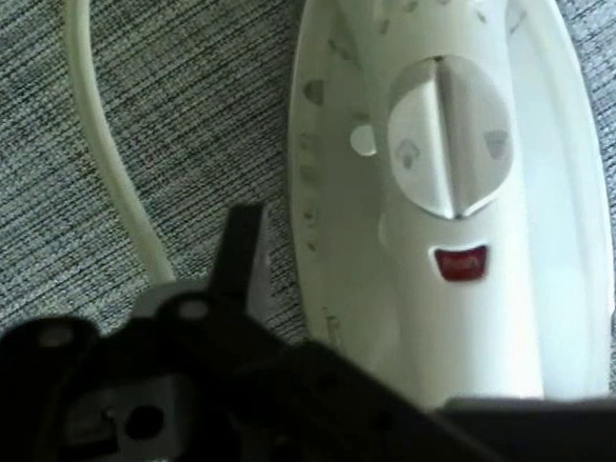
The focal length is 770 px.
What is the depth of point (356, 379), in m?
0.093
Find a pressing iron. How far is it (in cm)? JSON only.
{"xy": [445, 162], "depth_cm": 16.5}
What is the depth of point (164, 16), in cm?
28.5
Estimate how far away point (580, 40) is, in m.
0.278
